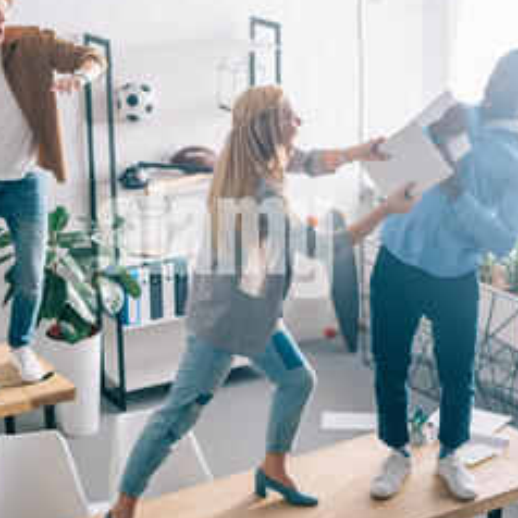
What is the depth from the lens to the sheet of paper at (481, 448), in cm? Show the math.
Edges: (462, 460), (507, 438)
True span parallel to the image plane ≈ 15.3 cm
Span in the image = √((507 − 462)² + (460 − 438)²) = 50 px
Focal length ≈ 1090 px
Depth = focal length × true span / span in the image = 1090 × 15.3 / 50 = 333.5 cm
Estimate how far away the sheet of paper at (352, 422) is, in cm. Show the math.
Edges: (320, 420), (377, 422)
True span parallel to the image plane ≈ 25.4 cm
Span in the image = √((377 − 320)² + (422 − 420)²) = 57 px
Depth = focal length × true span / span in the image = 1090 × 25.4 / 57 = 485.7 cm
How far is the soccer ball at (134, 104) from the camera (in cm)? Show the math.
Edges: (136, 82), (136, 122)
True span parallel to the image plane ≈ 18.2 cm
Span in the image = 122 − 82 = 40 px
Depth = focal length × true span / span in the image = 1090 × 18.2 / 40 = 495.9 cm
